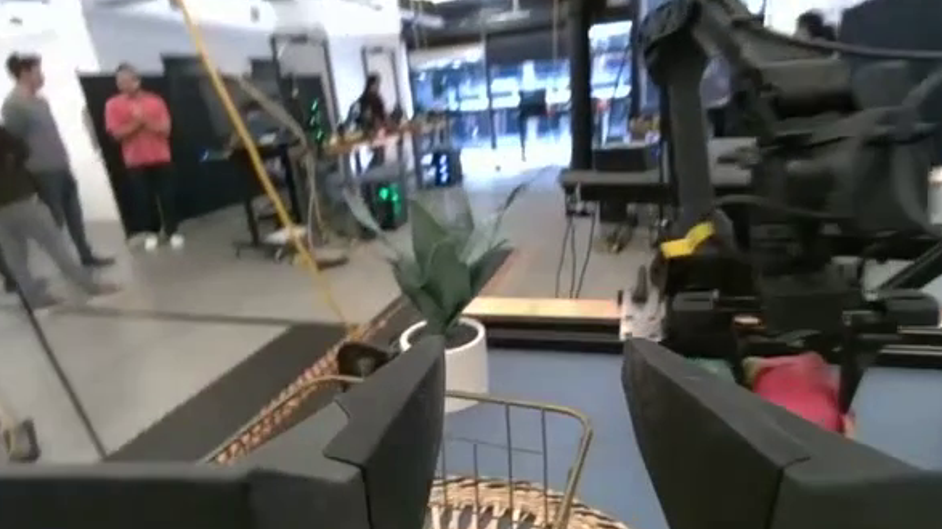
fingertips to the green plant along approach axis: 38.6 centimeters
the green plant lateral position vs fingertips: left 4.5 centimeters
